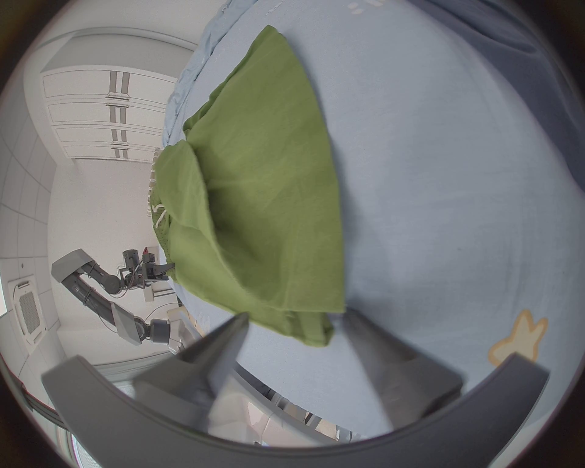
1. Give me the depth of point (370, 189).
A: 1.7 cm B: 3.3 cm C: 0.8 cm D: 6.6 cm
D
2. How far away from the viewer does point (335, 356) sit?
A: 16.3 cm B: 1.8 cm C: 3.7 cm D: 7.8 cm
D
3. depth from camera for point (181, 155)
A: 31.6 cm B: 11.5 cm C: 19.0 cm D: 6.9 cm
C
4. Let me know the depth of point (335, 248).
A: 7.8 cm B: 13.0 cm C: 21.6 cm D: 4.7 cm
A
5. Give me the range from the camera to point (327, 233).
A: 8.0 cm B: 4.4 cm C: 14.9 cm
A
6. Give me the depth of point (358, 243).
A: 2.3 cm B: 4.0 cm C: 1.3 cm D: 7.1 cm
D
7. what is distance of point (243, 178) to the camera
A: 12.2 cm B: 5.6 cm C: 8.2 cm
A
